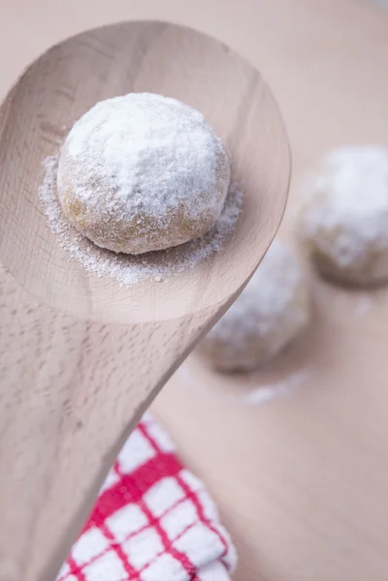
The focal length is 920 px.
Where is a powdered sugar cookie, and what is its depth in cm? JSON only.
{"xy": [143, 174], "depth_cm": 18.6}
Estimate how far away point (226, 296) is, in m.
0.183
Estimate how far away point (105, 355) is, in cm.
17.7
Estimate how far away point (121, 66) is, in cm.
21.0
